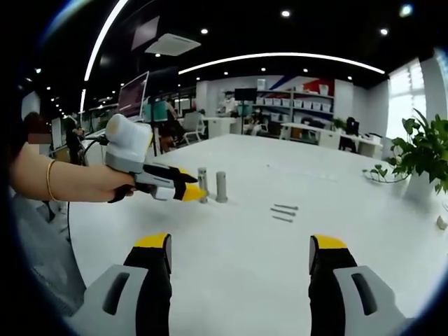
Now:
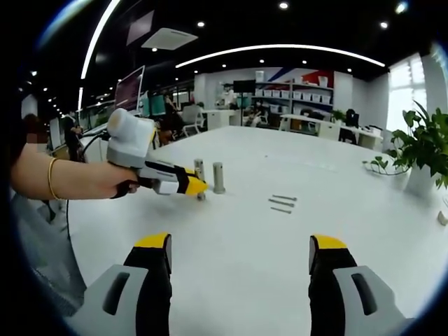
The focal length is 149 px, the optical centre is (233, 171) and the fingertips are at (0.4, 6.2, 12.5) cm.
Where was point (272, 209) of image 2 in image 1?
[273, 217]
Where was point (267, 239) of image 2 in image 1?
[268, 246]
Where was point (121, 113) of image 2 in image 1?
[119, 119]
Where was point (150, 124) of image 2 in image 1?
[147, 130]
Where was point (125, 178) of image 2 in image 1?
[123, 182]
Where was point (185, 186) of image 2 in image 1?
[182, 193]
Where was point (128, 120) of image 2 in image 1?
[126, 125]
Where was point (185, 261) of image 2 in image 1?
[185, 266]
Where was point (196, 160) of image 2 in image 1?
[200, 169]
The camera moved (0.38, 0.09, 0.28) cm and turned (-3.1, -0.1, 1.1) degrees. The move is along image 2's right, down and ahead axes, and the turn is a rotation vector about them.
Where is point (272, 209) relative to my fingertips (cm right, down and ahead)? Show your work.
Same point in image 1: (273, 217)
Lens distortion: small
Corrected for the turn = (273, 217) rotated by (3.1, 0.1, -1.1) degrees = (273, 208)
Disparity in x = 273 - 272 = 1 px, too small to triangulate
Depth by eye ~ 26.0 cm
Right of the camera ~ 7.1 cm
Down from the camera ~ 7.0 cm
From the fingertips = (right, down, depth) - fingertips = (7.1, 7.0, 26.0) - (0.4, 6.2, 12.5) = (6.7, 0.8, 13.5) cm
Would closing now pinch that exact spot? no
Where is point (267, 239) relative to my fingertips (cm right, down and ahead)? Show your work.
Same point in image 1: (268, 246)
Lens distortion: too large to triangulate
Depth by eye ~ 19.8 cm
Right of the camera ~ 4.9 cm
Down from the camera ~ 10.0 cm
From the fingertips = (right, down, depth) - fingertips = (4.9, 10.0, 19.8) - (0.4, 6.2, 12.5) = (4.5, 3.8, 7.3) cm
Would closing now pinch that exact spot? no
